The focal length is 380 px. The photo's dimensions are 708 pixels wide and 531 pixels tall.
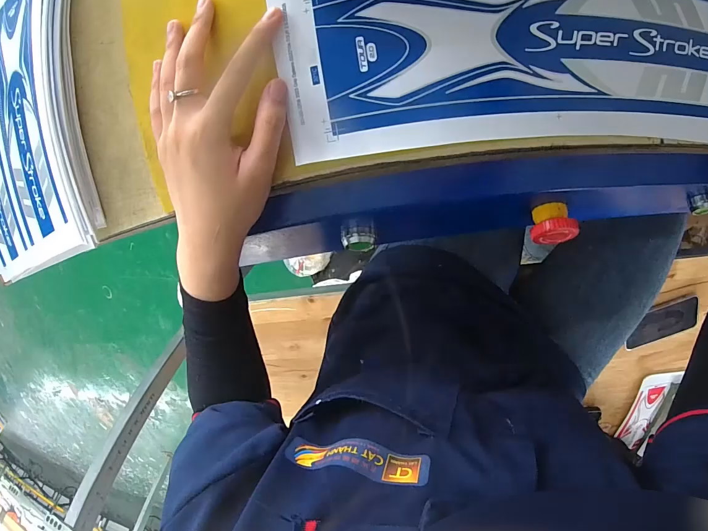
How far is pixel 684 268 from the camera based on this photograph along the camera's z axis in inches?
18.28

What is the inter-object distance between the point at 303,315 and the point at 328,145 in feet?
1.453

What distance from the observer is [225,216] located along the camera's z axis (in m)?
0.226

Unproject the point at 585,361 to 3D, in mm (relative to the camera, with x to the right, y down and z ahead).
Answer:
(297, 126, 417)

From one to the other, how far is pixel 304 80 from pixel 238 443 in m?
0.228

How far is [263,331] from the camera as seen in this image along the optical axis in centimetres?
66.7

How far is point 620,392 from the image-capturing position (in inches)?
23.47

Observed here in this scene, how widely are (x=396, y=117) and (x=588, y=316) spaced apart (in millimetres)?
377

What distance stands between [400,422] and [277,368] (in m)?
0.518

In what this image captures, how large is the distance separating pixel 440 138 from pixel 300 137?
8.4 cm

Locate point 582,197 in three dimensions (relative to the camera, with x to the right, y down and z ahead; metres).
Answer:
(0.191, -0.061, 0.278)

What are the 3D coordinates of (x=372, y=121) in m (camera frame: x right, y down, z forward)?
(0.008, -0.084, 0.212)

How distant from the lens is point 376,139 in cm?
21.6

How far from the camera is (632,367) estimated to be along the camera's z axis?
56.8cm

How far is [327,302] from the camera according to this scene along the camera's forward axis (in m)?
0.614

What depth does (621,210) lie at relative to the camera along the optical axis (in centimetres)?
27.7

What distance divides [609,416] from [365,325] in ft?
2.030

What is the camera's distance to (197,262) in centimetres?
24.4
